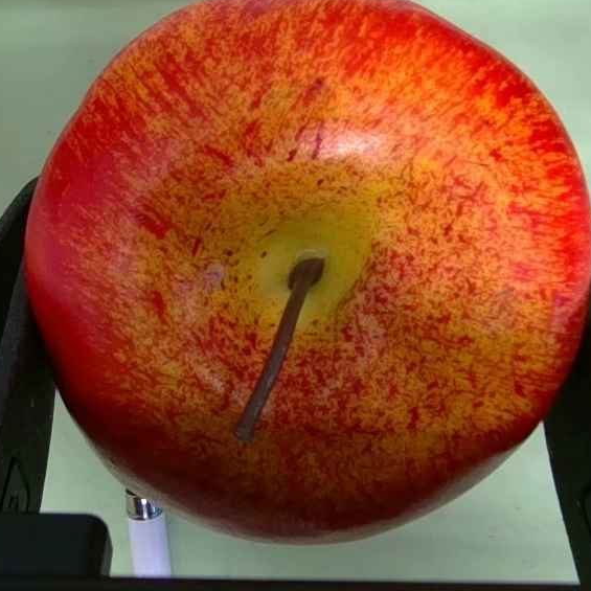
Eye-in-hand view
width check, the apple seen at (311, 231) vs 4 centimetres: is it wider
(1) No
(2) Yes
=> (2)
